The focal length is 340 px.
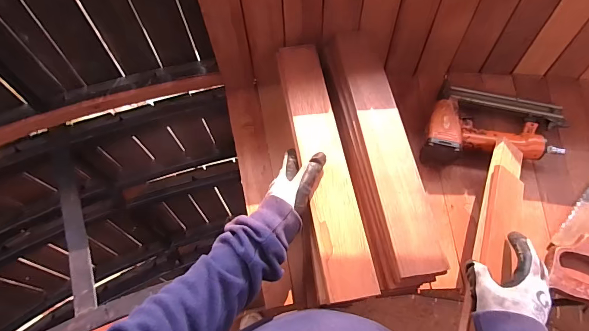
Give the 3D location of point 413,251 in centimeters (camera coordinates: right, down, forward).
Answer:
(15.4, 11.1, 44.1)

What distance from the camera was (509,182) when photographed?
51.2 centimetres

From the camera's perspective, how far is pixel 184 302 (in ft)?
1.209

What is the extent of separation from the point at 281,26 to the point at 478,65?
400 mm

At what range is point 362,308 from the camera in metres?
1.270

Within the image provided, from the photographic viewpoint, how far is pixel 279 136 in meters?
0.649

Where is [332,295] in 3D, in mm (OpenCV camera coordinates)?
(46, 160, 417)

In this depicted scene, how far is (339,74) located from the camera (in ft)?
1.893

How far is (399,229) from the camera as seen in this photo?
0.453 meters

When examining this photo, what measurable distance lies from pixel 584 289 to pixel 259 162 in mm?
534

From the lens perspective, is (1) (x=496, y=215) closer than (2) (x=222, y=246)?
No

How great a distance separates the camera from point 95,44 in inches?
24.11

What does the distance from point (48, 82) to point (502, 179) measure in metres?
0.793

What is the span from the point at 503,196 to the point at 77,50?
75.0cm

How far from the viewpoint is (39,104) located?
624 millimetres

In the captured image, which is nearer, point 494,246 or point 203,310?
point 203,310

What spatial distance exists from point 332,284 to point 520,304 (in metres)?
0.212

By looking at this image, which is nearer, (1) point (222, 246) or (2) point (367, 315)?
(1) point (222, 246)

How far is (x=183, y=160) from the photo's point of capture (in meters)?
0.878

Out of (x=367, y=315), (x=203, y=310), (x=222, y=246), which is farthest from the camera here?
(x=367, y=315)

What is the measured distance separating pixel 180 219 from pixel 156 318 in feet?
2.521

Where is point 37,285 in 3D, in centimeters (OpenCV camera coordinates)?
(-74.6, 34.9, 98.8)

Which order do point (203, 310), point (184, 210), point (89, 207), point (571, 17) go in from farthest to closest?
point (184, 210) > point (89, 207) > point (571, 17) > point (203, 310)
